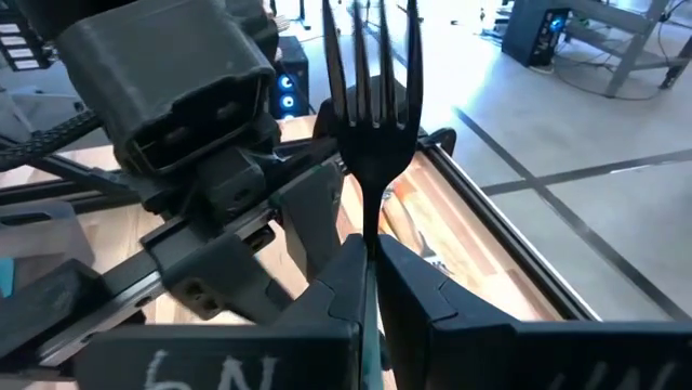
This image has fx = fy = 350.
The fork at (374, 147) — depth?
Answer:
around 9.5 centimetres
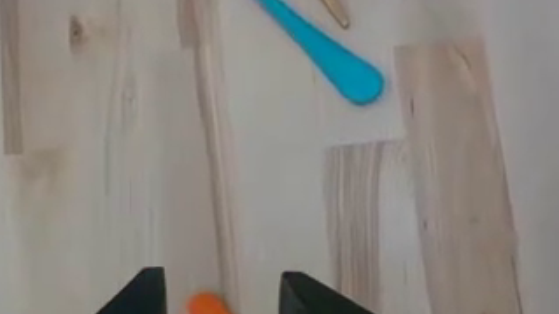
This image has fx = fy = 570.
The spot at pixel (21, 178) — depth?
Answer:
around 30.5 centimetres
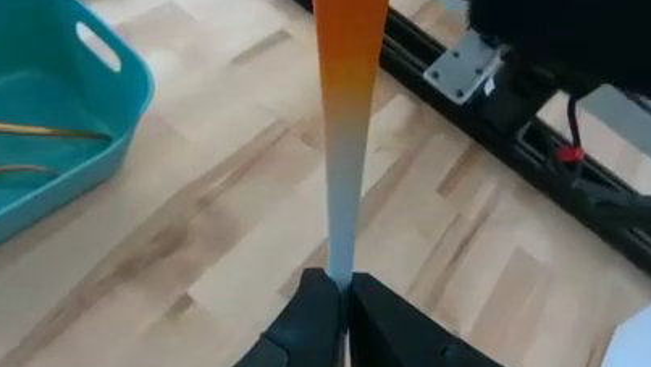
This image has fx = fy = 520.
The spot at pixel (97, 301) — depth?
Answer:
around 31.6 centimetres
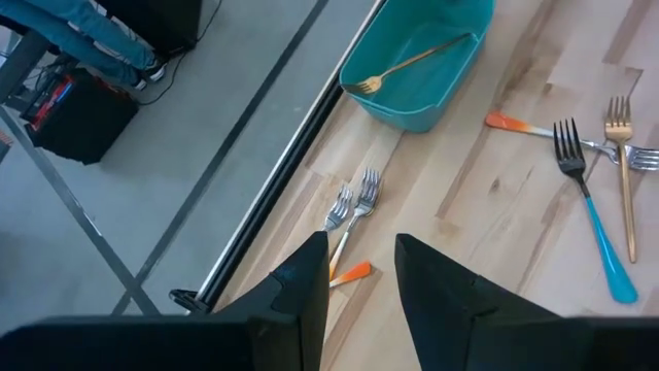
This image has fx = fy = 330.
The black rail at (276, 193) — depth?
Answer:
around 53.9 centimetres
